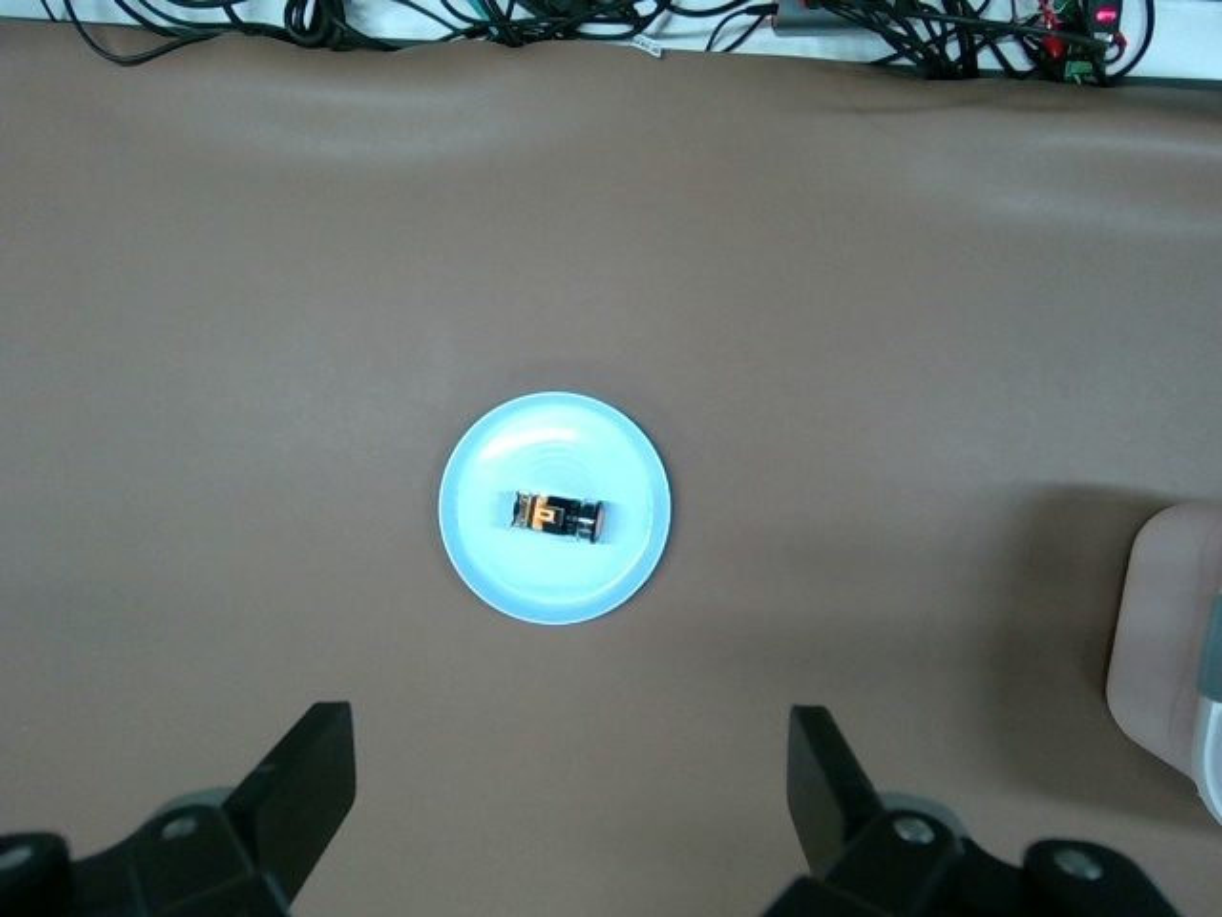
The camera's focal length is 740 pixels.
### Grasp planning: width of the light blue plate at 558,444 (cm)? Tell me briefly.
The physical width of the light blue plate at 558,444 comes out to 19 cm.

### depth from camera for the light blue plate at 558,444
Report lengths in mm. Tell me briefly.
The range from the camera to the light blue plate at 558,444 is 607 mm.

